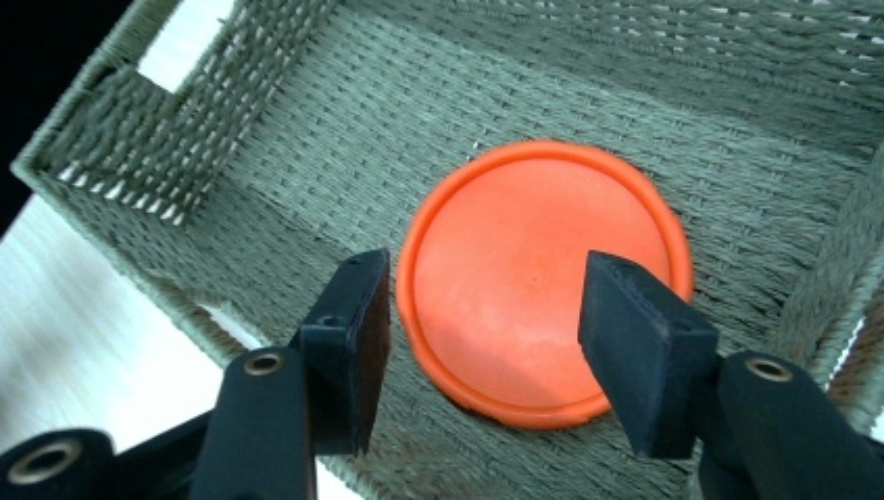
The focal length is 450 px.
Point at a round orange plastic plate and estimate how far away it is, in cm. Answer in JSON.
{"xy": [547, 203], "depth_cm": 24.6}
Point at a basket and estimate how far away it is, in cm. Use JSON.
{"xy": [238, 180], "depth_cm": 35.7}
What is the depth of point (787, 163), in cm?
22.6
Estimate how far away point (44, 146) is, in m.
0.27
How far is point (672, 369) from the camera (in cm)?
7.0
